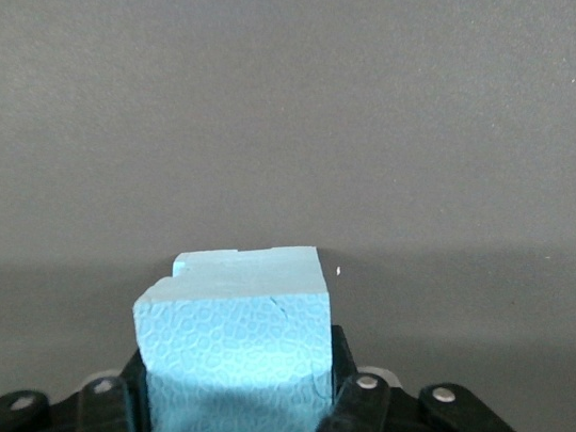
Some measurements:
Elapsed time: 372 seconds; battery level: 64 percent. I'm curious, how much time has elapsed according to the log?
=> 372 seconds
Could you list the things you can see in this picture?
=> A light blue textured block, black gripper parts with screws, a grey surface
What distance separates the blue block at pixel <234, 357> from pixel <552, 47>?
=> 18.2 cm
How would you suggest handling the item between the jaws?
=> Hold it gently but firmly by its sides, since its edges look a little chipped.
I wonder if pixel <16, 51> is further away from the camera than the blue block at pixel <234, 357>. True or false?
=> true
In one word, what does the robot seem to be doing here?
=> Gripping
